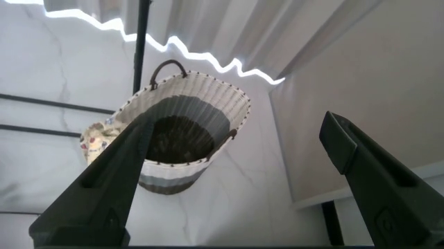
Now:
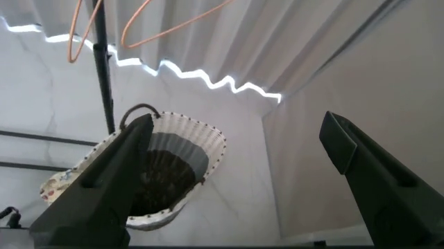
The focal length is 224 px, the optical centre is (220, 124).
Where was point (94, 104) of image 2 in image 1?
[106, 74]
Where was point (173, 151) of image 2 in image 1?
[191, 117]
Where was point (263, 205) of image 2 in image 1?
[275, 173]
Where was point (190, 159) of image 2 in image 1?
[209, 124]
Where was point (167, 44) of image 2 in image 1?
[178, 17]
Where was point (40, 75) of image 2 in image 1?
[49, 44]
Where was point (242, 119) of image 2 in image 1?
[250, 93]
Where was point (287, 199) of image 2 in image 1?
[298, 166]
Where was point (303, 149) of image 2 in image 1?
[313, 118]
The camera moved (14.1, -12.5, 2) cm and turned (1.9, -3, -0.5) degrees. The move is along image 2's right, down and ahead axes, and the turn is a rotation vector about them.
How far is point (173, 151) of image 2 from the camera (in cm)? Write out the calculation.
In image 1: (191, 117)
Lens distortion: small
With the camera's turn undone = (191, 117) rotated by (-1.9, 3, 0.5) degrees = (203, 124)
Shift in x = 203 - 173 = 30 px
Pixels from centre = 203 - 220 = -17 px
Depth = (focal length * move right - pixels from centre * move ahead) / shift = (224 * 14.1 - (-17) * 2) / 30 = (3158.4 - (-34)) / 30 = 3192.4 / 30 = 106.4 cm
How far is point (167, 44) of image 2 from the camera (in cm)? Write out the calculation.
In image 1: (178, 17)
Lens distortion: small
With the camera's turn undone = (178, 17) rotated by (-1.9, 3, 0.5) degrees = (191, 27)
Shift in x = 191 - 167 = 24 px
Pixels from centre = 191 - 220 = -29 px
Depth = (focal length * move right - pixels from centre * move ahead) / shift = (224 * 14.1 - (-29) * 2) / 24 = (3158.4 - (-58)) / 24 = 3216.4 / 24 = 134.0 cm
